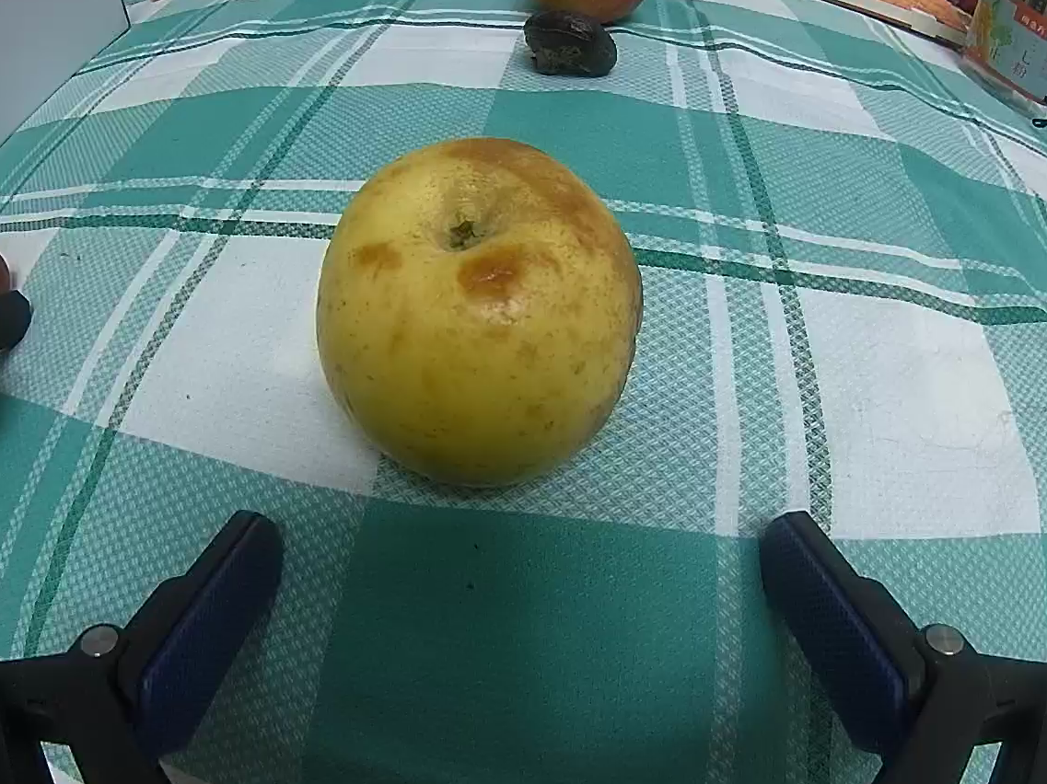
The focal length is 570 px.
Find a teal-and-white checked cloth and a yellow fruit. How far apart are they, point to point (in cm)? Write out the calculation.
Teal-and-white checked cloth: at (543, 696), depth ≈ 9.0 cm
Yellow fruit: at (482, 289), depth ≈ 8.5 cm
Gap across the image ≈ 7.3 cm
Depth gap = 9.0 - 8.5 = 0.5 cm
Straight-line distance = sqrt(gap across the image^2 + depth gap^2) = sqrt(7.3^2 + 0.5^2) = 7.3 cm
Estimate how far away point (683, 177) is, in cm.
18.1
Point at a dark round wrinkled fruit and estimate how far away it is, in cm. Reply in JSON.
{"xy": [568, 43], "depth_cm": 20.7}
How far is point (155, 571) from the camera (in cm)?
10.0
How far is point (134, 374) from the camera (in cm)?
13.2
